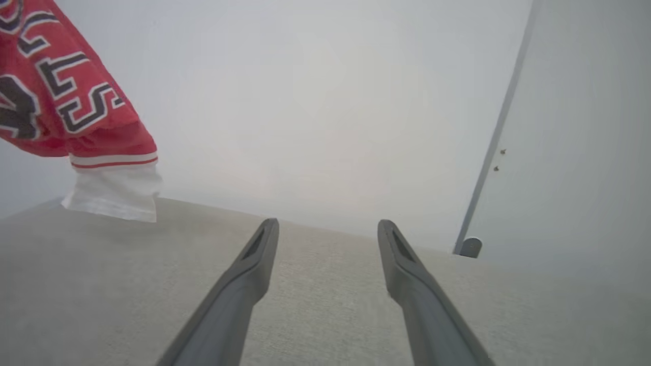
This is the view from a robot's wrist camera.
sensor-to-point at (568,74) distance: 0.436 m
the small round stopper depth (from camera): 0.625 m
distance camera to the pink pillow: not found
spatial distance the point at (487,277) to the point at (544,151): 0.370 m
